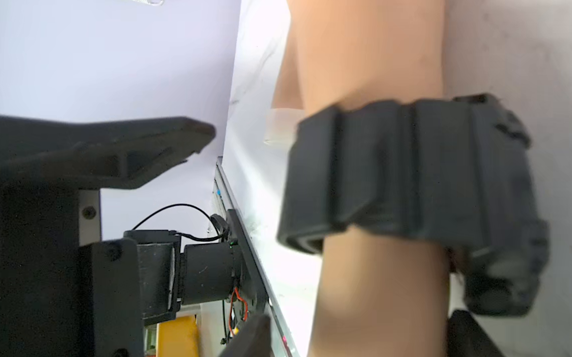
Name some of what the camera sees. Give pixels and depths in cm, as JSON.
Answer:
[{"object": "black watch", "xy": [412, 177], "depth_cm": 7.4}]

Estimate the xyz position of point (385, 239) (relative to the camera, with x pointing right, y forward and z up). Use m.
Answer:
(0.026, 0.085, -0.014)

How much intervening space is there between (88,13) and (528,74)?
2.137 feet

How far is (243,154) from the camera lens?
49.5 centimetres

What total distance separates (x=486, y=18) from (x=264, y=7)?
1.219ft

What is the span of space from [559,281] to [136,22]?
0.66 meters

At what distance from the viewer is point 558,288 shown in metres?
0.09

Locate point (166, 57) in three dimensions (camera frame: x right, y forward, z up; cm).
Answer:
(-20.0, 62.2, 20.0)

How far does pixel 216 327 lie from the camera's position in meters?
0.51

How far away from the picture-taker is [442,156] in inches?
2.83

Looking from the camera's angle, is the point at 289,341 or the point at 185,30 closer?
the point at 289,341

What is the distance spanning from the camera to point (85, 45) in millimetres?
589

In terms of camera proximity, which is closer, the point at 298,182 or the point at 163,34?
the point at 298,182

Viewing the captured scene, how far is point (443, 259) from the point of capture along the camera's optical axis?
0.284 ft

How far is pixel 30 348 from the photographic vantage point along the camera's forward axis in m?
0.14

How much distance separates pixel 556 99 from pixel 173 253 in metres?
0.40

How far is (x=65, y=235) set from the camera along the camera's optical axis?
164mm

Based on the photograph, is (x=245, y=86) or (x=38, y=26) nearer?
(x=245, y=86)
